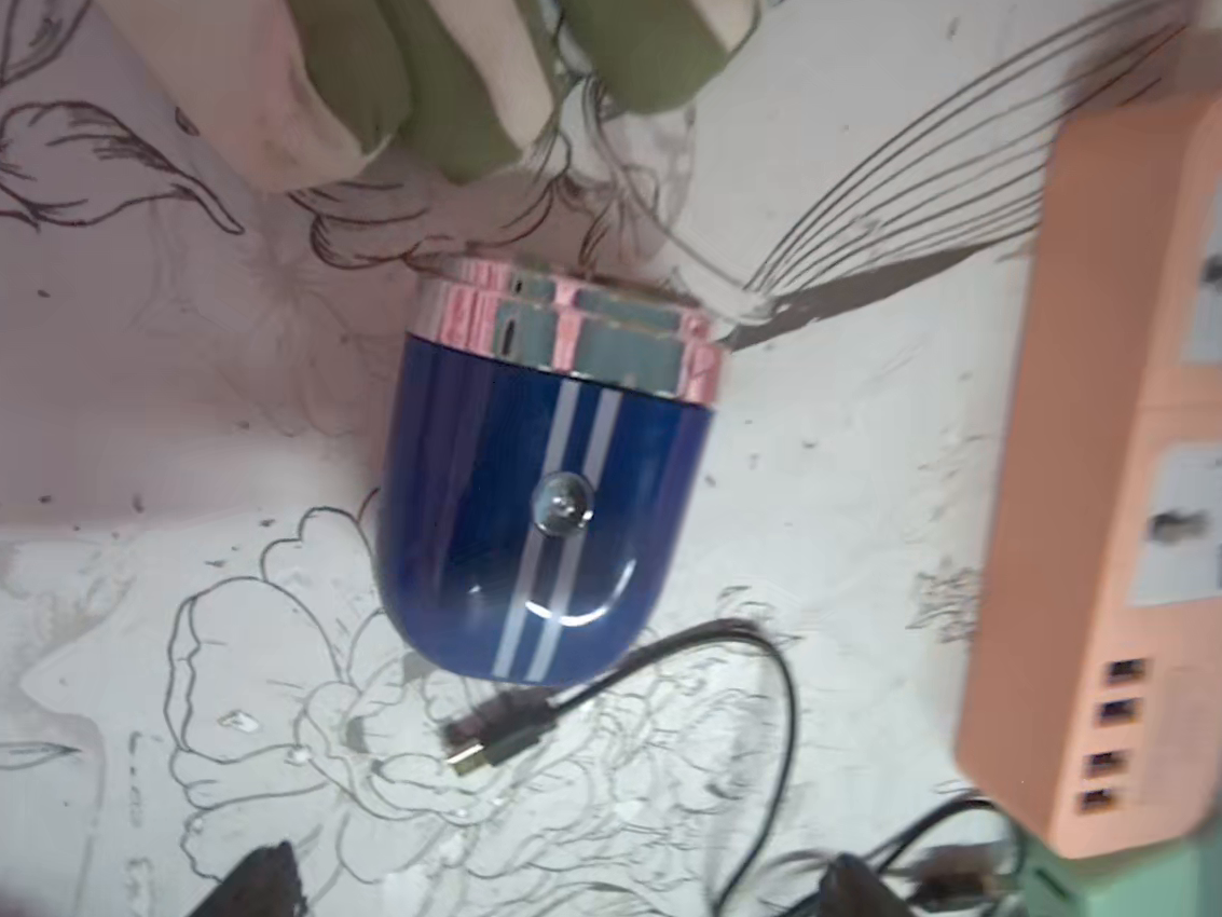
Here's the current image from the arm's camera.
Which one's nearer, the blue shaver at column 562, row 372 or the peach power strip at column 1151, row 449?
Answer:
the blue shaver
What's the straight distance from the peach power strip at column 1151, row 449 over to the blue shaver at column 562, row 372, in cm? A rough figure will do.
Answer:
approximately 13 cm
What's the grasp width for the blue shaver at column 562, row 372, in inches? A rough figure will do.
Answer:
approximately 2 in
